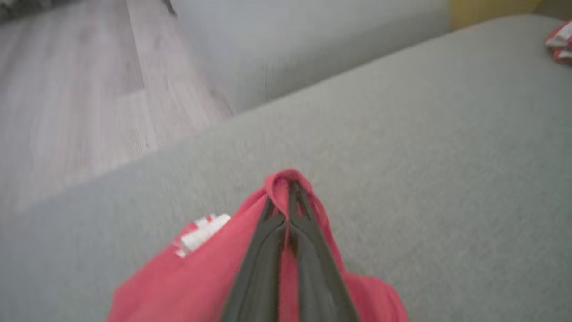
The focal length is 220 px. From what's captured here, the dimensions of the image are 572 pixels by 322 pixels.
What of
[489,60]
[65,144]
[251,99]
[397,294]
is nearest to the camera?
[397,294]

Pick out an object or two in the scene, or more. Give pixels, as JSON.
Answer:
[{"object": "garment", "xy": [201, 277]}]

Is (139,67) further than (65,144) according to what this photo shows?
Yes

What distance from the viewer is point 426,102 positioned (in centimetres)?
24.2

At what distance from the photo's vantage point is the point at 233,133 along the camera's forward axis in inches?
9.76

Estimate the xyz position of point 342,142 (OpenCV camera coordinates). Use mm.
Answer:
(55, -29, 219)

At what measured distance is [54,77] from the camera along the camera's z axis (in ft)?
3.18

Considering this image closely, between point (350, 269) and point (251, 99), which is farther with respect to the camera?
point (251, 99)

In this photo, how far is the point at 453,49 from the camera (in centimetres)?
30.9

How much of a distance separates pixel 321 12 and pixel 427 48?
0.22m

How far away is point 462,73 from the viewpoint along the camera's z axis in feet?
0.89

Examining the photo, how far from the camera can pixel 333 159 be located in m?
0.21

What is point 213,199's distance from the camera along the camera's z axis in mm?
195

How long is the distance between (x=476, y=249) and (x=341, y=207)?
100 millimetres

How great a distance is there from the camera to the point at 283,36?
40.1 centimetres

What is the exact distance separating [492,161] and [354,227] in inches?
5.78

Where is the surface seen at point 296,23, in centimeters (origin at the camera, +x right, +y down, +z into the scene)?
(1.9, -28.2, 41.0)

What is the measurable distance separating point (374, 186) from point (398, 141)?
0.06 m
